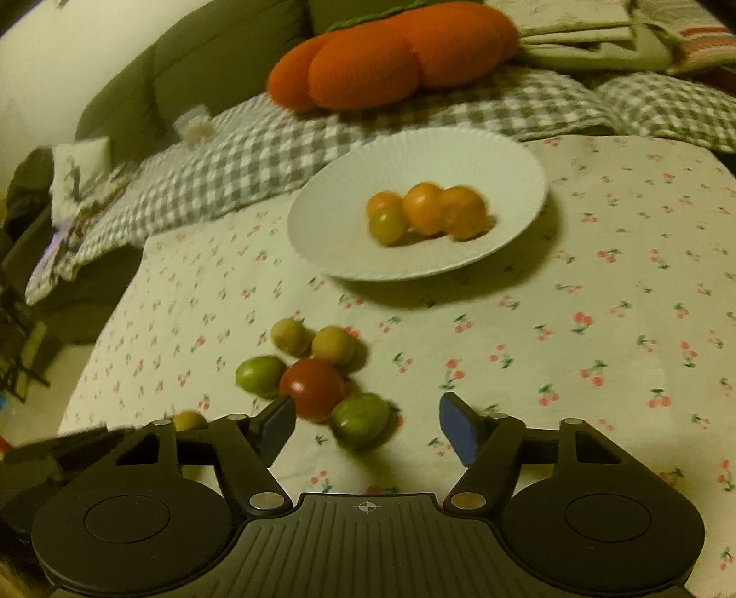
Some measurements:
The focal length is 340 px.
Q1. If I drew a straight line from point (413,192) to point (103,193), how long would it be?
a. 67.6 inches
b. 21.9 inches
c. 12.4 inches
d. 38.4 inches
A1. d.

Q2. If I drew a straight line from point (647,336) to point (153,219), how long would it be?
a. 24.8 inches
b. 9.7 inches
c. 15.5 inches
d. 6.0 inches
A2. a.

Q3. If I drew a straight line from point (201,359) to point (363,462), how long would it be?
a. 13.2 inches
b. 24.8 inches
c. 7.0 inches
d. 46.7 inches
A3. c.

